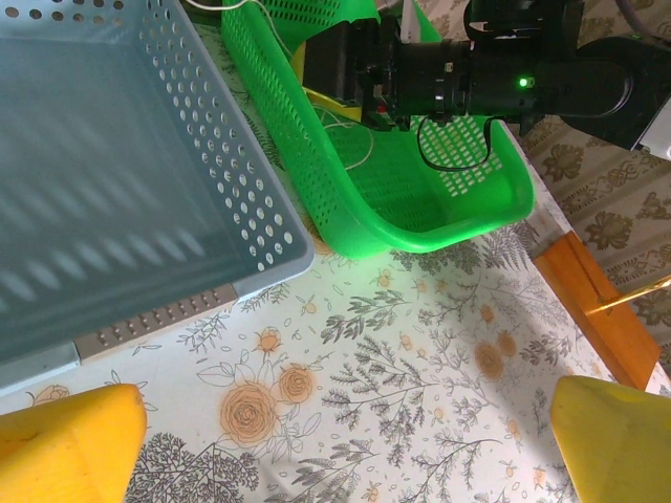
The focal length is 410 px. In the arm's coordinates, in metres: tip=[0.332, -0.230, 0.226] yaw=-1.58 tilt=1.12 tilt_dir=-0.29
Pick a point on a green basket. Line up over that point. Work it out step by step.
Green basket: at (388, 203)
Spot straight below the gripper: (176, 478)
Gap right in the image: about 0.166 m
Gap up in the image: about 0.273 m
Image right, in the arm's axes = (cos(yaw), sin(yaw)) = (cos(-1.58), sin(-1.58)) = (-0.009, -1.000)
Image up, in the arm's axes = (-sin(yaw), cos(yaw)) = (1.000, -0.009)
Move = gap right * image right + gap up * image up = 0.166 * (-0.009, -1.000) + 0.273 * (1.000, -0.009) = (0.272, -0.168) m
New position = tip + move = (0.332, -0.230) + (0.272, -0.168) = (0.604, -0.398) m
Length of the move = sqrt(0.272^2 + (-0.168)^2) = 0.320 m
Lined up to begin with (within 0.02 m)? 0.320 >= 0.02, so no
